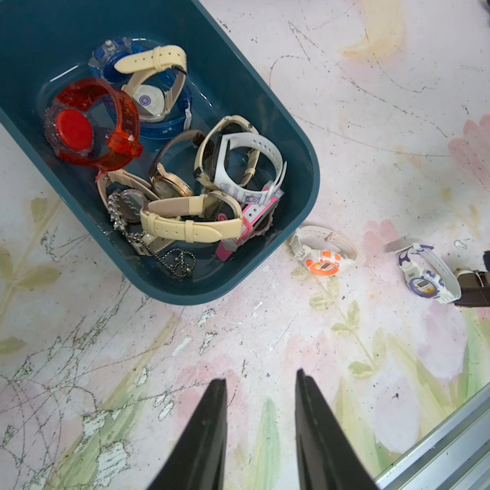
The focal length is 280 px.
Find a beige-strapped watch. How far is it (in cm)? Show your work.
Position in the image: (157, 213)
Edge pixels: (143, 228), (241, 212)
Apparent size = sqrt((241 - 143)**2 + (228 - 212)**2) = 99 px
Actual size ~ 7.1 cm
Distance = focal length * actual size / apparent size = 280 * 7.1 / 99 = 20.1 cm
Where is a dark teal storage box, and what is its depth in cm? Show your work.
Position in the image: (23, 39)
Edge pixels: (54, 188), (233, 44)
Apparent size = sqrt((233 - 54)**2 + (188 - 44)**2) = 230 px
Actual size ~ 16.3 cm
Distance = focal length * actual size / apparent size = 280 * 16.3 / 230 = 19.8 cm
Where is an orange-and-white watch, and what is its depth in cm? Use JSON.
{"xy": [326, 262], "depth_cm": 24.9}
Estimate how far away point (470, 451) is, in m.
0.28
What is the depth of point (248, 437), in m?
0.23
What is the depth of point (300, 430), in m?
0.09
